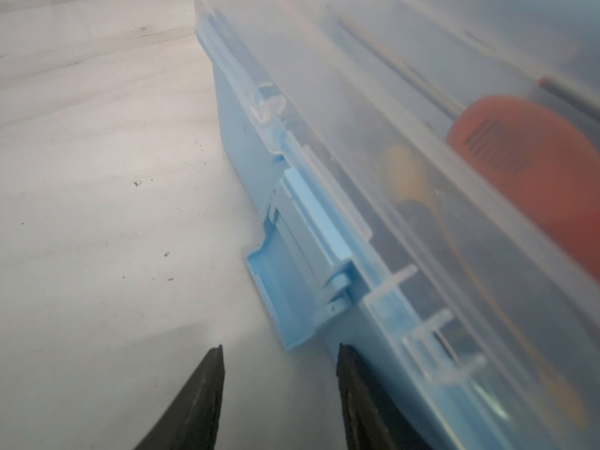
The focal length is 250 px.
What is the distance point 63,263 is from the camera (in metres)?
0.12

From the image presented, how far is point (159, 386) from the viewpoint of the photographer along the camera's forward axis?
10.1 cm

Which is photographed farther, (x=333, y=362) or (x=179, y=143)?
(x=179, y=143)

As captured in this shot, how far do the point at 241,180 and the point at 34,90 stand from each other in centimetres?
17.6

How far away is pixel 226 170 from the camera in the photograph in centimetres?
16.6

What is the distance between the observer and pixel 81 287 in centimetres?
11.4

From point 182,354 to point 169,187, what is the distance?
0.09 m

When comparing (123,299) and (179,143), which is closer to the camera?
(123,299)

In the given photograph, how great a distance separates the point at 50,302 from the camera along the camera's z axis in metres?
0.11

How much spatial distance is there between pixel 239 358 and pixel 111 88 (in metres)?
0.22

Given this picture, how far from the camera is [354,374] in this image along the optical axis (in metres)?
0.08

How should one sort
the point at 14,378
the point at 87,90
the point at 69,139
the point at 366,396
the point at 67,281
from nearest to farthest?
1. the point at 366,396
2. the point at 14,378
3. the point at 67,281
4. the point at 69,139
5. the point at 87,90

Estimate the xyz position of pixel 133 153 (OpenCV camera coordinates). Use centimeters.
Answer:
(-11.1, -4.4, 15.9)

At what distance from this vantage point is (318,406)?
109 millimetres

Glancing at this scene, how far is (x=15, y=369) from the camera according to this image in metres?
0.09

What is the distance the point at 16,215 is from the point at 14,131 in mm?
69

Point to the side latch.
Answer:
(288, 281)

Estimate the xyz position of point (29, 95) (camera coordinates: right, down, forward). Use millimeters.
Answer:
(-200, -90, 170)
